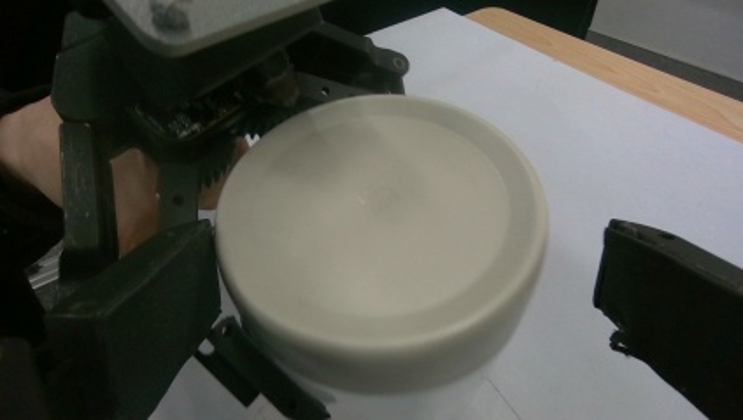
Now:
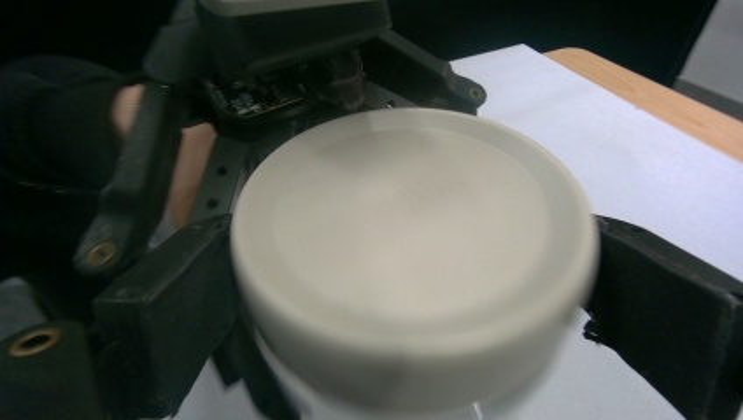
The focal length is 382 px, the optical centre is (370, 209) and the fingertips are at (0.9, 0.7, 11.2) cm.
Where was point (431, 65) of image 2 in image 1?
[354, 43]
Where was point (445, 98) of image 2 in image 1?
[371, 73]
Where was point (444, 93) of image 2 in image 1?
[369, 68]
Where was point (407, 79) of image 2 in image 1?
[331, 60]
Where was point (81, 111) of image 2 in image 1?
out of view
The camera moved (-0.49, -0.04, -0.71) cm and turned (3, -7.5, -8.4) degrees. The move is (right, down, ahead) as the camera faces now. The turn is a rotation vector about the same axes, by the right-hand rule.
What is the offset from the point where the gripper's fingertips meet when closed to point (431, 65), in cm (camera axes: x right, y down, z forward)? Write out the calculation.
In image 1: (354, 43)
Lens distortion: small
With the camera's turn undone = (354, 43) rotated by (-3, 7.5, 8.4) degrees = (426, 68)
Disparity in x = 426 − 431 = -5 px, too small to triangulate
Depth ≈ 13.9 cm
Right of the camera = (x − centre x) × depth ÷ focal length = (431 − 370) × 13.9 ÷ 382 = 2.2 cm
Down from the camera = (y − centre y) × depth ÷ focal length = (65 − 209) × 13.9 ÷ 382 = -5.2 cm
Offset = (right, down, depth) − fingertips = (2.2, -5.2, 13.9) − (0.9, 0.7, 11.2) = (1.3, -5.9, 2.7) cm
Between the fingers? no
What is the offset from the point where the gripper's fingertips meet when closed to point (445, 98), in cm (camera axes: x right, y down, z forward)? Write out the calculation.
In image 1: (371, 73)
Lens distortion: small
With the camera's turn undone = (371, 73) rotated by (-3, 7.5, 8.4) degrees = (439, 99)
Disparity in x = 439 − 445 = -6 px, too small to triangulate
Depth ≈ 14.5 cm
Right of the camera = (x − centre x) × depth ÷ focal length = (445 − 370) × 14.5 ÷ 382 = 2.8 cm
Down from the camera = (y − centre y) × depth ÷ focal length = (98 − 209) × 14.5 ÷ 382 = -4.2 cm
Offset = (right, down, depth) − fingertips = (2.8, -4.2, 14.5) − (0.9, 0.7, 11.2) = (1.9, -4.9, 3.3) cm
Between the fingers? no
